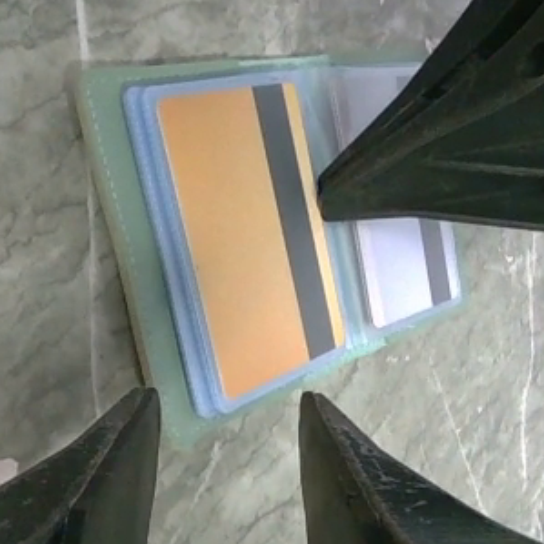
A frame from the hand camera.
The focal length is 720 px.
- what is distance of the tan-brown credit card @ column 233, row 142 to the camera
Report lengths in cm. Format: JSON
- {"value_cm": 20.9}
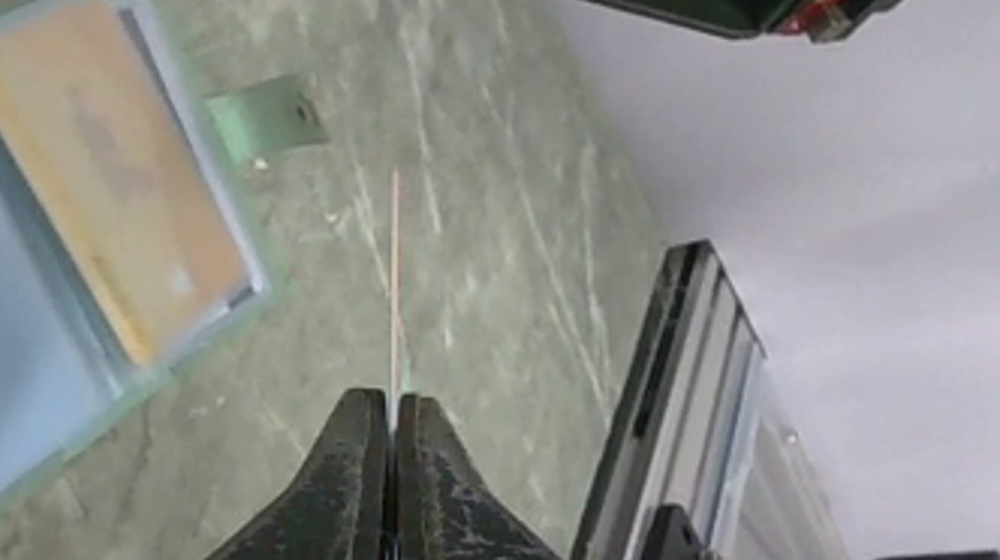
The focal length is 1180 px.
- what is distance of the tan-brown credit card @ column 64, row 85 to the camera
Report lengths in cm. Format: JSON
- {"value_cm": 28.8}
